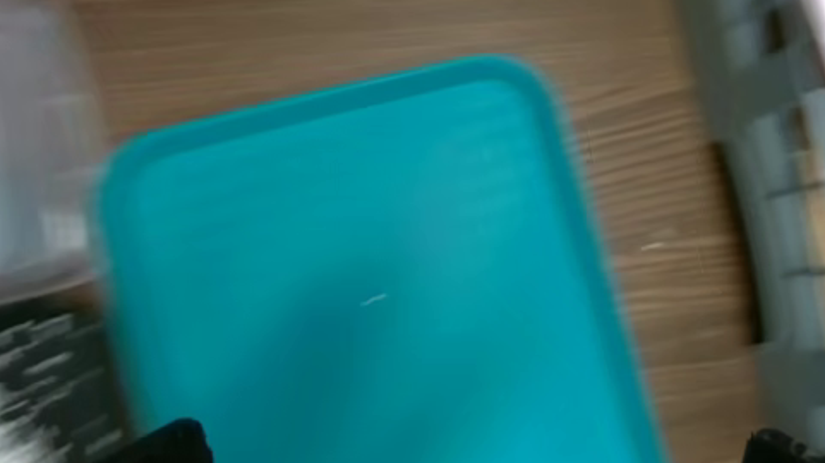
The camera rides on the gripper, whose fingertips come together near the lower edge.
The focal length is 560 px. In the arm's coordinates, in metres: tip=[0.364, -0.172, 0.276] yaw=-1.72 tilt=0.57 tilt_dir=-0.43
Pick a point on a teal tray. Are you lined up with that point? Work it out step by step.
Teal tray: at (364, 295)
Going straight down, the gripper lands at: (400, 339)
Error right in the image: about -0.025 m
Error up in the image: about 0.029 m
Image right, in the arm's axes = (cos(yaw), sin(yaw)) = (cos(-1.72), sin(-1.72)) = (-0.149, -0.989)
Image up, in the arm's axes = (-sin(yaw), cos(yaw)) = (0.989, -0.149)
Move = error right * image right + error up * image up = -0.025 * (-0.149, -0.989) + 0.029 * (0.989, -0.149) = (0.032, 0.020) m
Target = tip + move = (0.364, -0.172) + (0.032, 0.020) = (0.396, -0.152) m
Distance to move = sqrt(0.032^2 + 0.020^2) = 0.038 m
Lined up (within 0.02 m)? 0.038 >= 0.02, so no
